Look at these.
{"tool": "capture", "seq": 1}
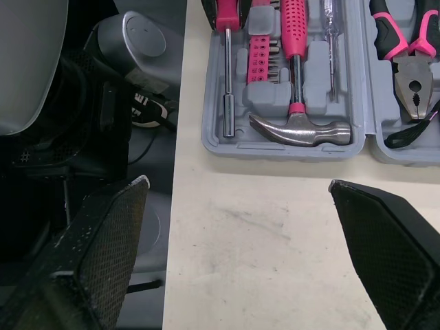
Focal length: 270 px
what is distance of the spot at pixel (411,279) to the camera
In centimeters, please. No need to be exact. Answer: Roughly 6 cm.
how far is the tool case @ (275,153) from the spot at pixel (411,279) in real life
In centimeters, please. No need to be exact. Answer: Roughly 14 cm.
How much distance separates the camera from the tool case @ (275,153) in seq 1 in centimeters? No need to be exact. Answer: Roughly 20 cm.
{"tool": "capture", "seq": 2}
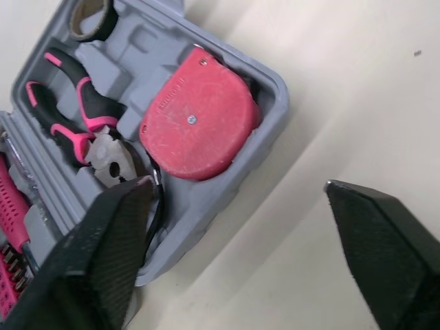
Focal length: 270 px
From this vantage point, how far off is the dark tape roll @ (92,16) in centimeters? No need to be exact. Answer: Roughly 19 cm.
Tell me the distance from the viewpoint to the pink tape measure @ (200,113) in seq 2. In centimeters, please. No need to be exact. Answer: Roughly 12 cm.
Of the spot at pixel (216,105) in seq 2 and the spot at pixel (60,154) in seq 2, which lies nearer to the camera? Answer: The spot at pixel (216,105) in seq 2.
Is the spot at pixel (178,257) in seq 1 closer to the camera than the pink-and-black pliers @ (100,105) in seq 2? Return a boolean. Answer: False
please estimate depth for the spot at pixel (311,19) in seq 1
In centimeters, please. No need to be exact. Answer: Roughly 24 cm.
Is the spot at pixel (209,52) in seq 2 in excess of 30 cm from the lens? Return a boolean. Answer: False
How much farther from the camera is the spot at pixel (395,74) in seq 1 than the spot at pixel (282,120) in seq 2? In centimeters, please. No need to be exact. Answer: 9 cm.
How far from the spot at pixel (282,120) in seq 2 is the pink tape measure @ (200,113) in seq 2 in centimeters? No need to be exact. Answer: Roughly 4 cm.
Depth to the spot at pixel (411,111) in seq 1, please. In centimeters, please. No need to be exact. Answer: Roughly 19 cm.
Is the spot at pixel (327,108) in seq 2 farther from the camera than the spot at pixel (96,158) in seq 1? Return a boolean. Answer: False
